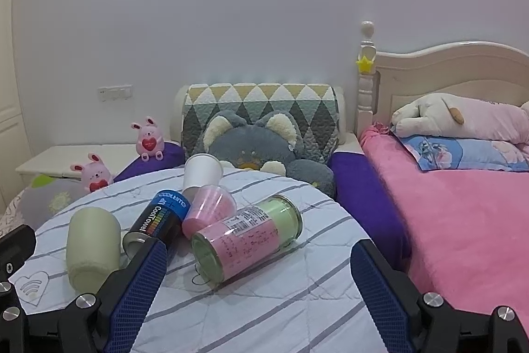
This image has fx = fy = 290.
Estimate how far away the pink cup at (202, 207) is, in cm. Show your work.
Real span ≈ 7.0 cm
Endpoints: (186, 217), (230, 193)
Span in pixels = √((230 − 186)² + (217 − 193)²) = 50 px
Distance = focal length × real span ÷ span in pixels = 290 × 7.0 ÷ 50 = 40.6 cm
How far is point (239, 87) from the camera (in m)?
1.225
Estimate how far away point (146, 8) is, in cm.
117.5
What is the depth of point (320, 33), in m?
1.146
